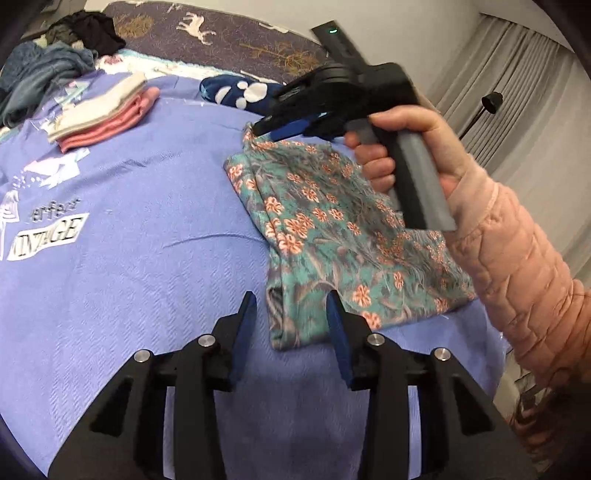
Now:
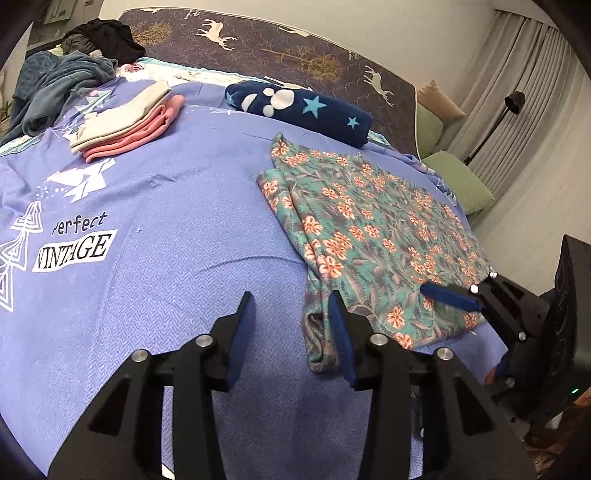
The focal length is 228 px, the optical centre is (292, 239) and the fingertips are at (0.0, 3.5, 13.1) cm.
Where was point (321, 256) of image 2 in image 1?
[281, 233]
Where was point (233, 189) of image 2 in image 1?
[200, 173]
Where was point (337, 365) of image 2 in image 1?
[299, 341]
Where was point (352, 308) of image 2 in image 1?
[314, 284]
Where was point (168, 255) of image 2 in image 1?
[135, 234]
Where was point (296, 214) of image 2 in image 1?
[259, 195]
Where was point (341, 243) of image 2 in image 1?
[303, 223]
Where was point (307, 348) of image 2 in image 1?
[270, 324]
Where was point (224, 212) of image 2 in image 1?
[190, 194]
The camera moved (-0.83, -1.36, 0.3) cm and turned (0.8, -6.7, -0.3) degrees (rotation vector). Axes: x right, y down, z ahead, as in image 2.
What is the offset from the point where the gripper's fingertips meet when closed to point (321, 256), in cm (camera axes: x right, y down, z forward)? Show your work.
Match in image 1: (281, 233)
Lens distortion: small
With the camera's turn undone = (281, 233) rotated by (-0.8, 6.7, 0.3) degrees = (308, 236)
Disparity in y = 236 − 256 = -20 px
Pixels from centre = 236 − 239 = -3 px
Depth = (focal length × move down − pixels from centre × move ahead) / disparity = (228 × (-1.36) − (-3) × 0.3) / (-20) = (-310.08 − (-0.9)) / (-20) = -309.18 / (-20) = 15.5 cm
Right of the camera = (x − centre x) × depth / focal length = (321 − 292) × 15.5 / 228 = 2.0 cm
Down from the camera = (y − centre y) × depth / focal length = (256 − 239) × 15.5 / 228 = 1.2 cm
Offset = (right, down, depth) − fingertips = (2.0, 1.2, 15.5) − (0.0, 3.5, 13.1) = (2.0, -2.3, 2.4) cm
If I closed now, would that point be between the fingertips? no
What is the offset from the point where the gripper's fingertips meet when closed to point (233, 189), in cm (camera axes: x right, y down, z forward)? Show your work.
Match in image 1: (200, 173)
Lens distortion: too large to triangulate
Depth by eye ≈ 19.7 cm
Right of the camera ≈ -5.4 cm
Down from the camera ≈ -4.5 cm
Offset = (right, down, depth) − fingertips = (-5.4, -4.5, 19.7) − (0.0, 3.5, 13.1) = (-5.4, -8.0, 6.6) cm
If I closed now, would that point be between the fingertips? no
